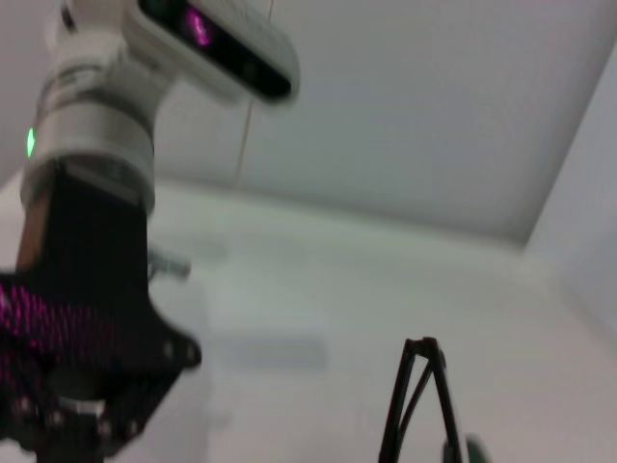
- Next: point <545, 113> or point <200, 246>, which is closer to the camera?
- It's point <200, 246>.
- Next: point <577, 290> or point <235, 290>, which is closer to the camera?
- It's point <235, 290>.
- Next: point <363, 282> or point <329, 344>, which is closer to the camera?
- It's point <329, 344>.
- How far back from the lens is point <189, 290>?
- 53.2cm, roughly.
